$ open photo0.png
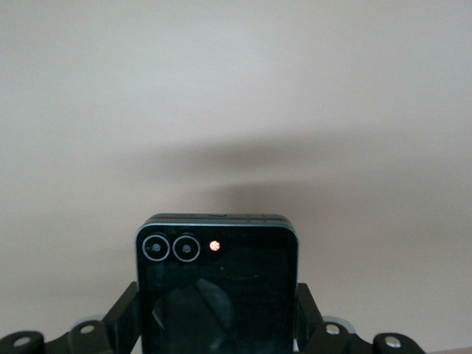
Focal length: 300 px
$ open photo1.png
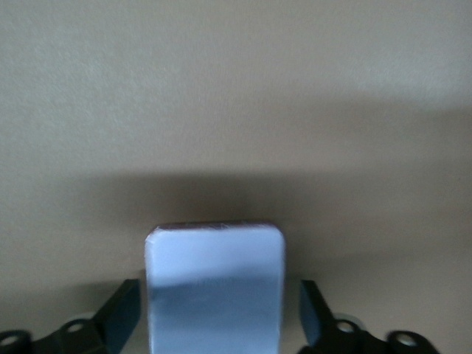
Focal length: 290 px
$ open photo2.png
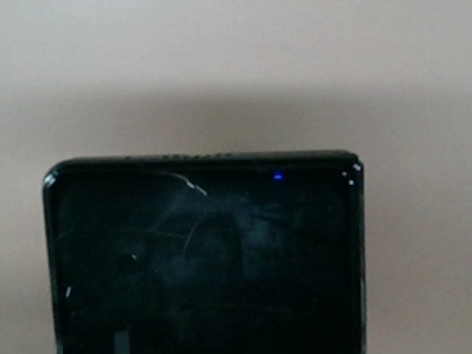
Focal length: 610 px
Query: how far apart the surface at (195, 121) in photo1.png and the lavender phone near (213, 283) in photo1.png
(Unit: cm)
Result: 8.6 cm
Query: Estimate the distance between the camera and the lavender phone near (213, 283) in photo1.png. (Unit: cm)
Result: 13.8 cm
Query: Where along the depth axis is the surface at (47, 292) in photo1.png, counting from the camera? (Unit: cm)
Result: 15.4 cm
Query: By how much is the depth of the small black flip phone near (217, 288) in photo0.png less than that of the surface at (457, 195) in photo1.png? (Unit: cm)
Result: 7.1 cm
